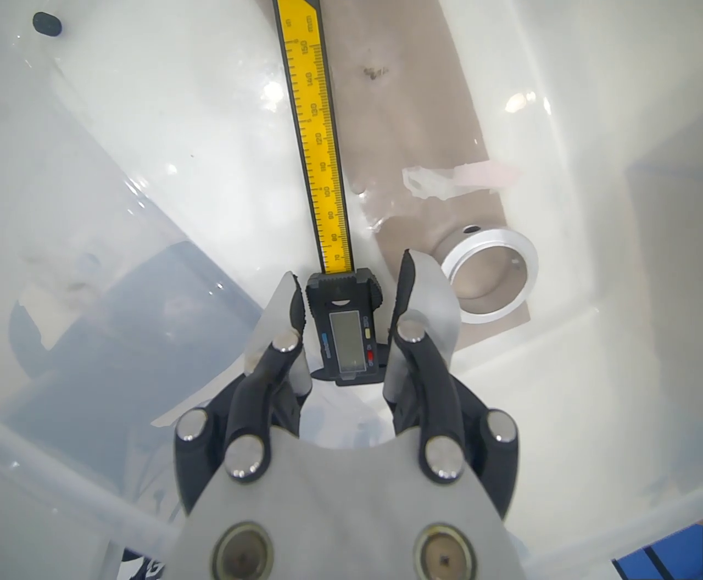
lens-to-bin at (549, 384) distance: 0.179 m
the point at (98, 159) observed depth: 0.106 m
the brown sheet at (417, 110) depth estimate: 0.104 m
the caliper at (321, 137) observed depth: 0.099 m
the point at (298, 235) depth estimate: 0.126 m
